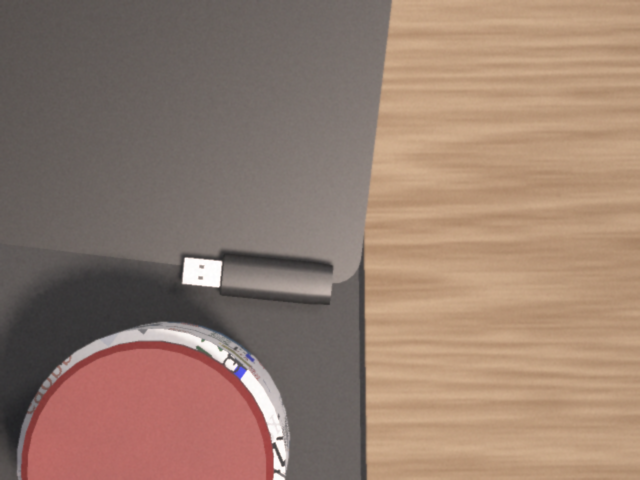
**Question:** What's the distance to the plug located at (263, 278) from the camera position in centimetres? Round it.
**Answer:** Approximately 88 centimetres.

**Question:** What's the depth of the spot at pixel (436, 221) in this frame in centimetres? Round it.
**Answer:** Approximately 175 centimetres.

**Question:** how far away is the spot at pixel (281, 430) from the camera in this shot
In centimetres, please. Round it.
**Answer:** Roughly 78 centimetres.

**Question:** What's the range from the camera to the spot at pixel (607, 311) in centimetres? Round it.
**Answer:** Its depth is about 174 centimetres.

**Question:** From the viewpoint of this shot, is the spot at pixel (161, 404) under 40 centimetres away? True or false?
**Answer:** false

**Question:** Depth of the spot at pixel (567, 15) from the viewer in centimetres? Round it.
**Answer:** The camera is 175 centimetres from the spot at pixel (567, 15).

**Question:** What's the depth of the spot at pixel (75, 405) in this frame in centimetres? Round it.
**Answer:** About 76 centimetres from the camera.

